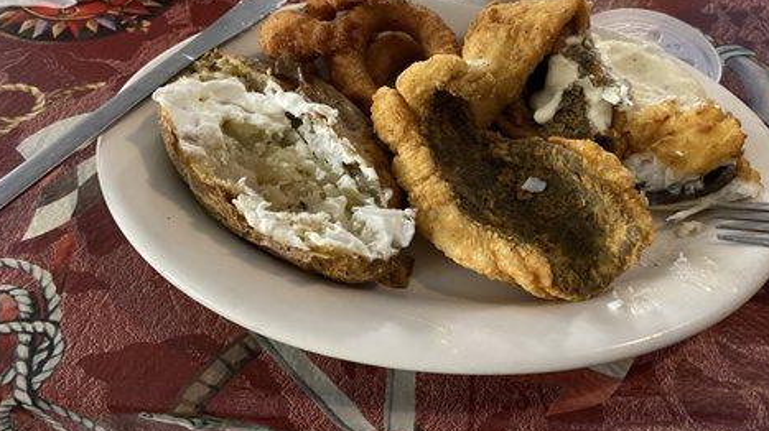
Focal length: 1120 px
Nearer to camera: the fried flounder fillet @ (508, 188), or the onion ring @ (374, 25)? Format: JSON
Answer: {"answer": "fried flounder fillet"}
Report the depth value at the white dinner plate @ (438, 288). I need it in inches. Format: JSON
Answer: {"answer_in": 18.6}
